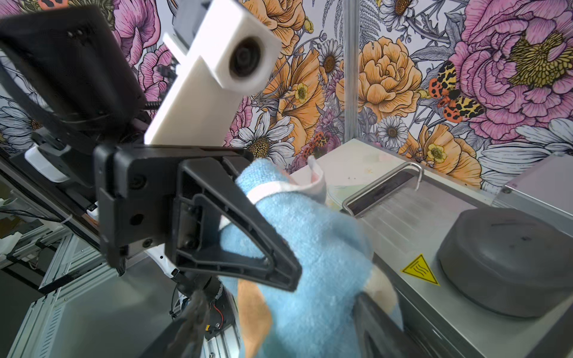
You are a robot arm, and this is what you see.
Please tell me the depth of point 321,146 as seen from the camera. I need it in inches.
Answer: 35.3 in
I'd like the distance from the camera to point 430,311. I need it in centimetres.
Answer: 17.9 cm
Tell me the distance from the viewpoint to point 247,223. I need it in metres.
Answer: 0.107 m
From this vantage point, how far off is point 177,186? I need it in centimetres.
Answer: 11.5 cm
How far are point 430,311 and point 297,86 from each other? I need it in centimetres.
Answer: 69.7 cm
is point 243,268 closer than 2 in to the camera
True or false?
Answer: false
